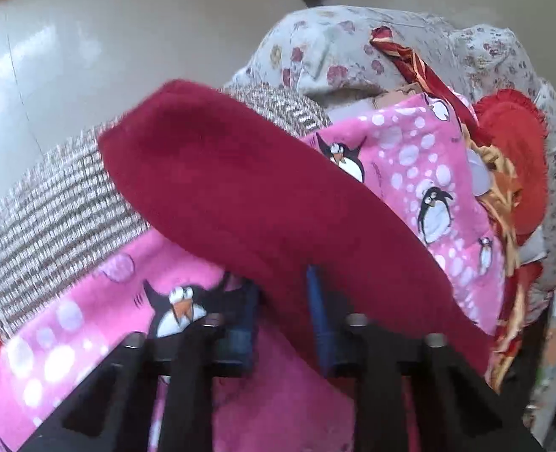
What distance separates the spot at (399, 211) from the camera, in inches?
7.7 inches.
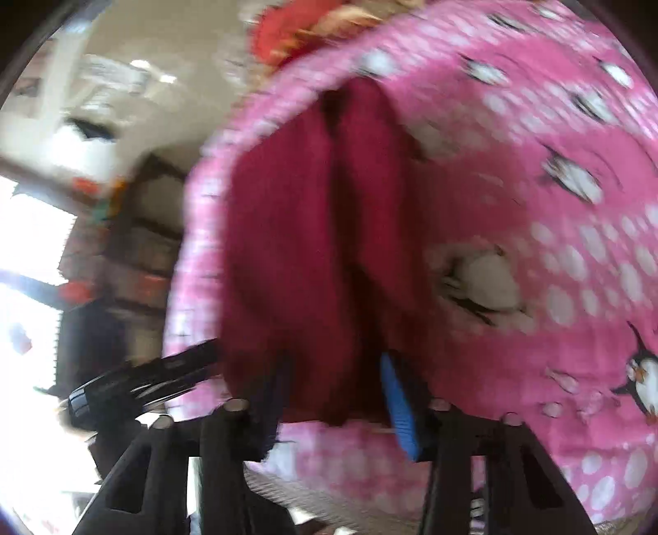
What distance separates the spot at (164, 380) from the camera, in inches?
5.5 inches.
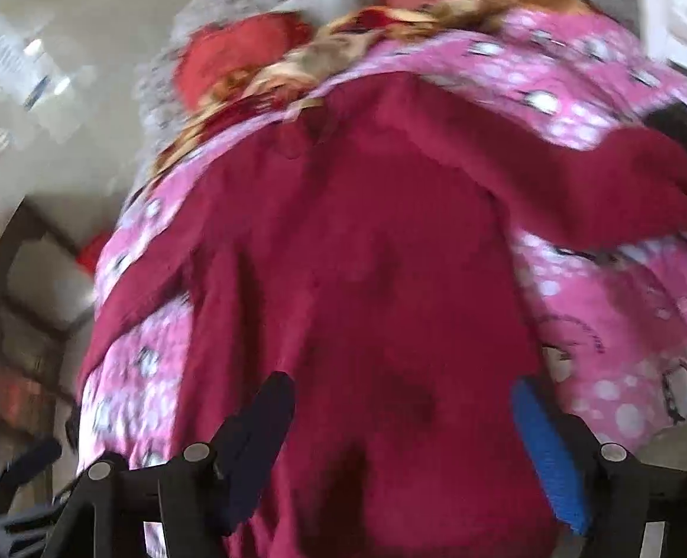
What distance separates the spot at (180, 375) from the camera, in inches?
14.5 inches.
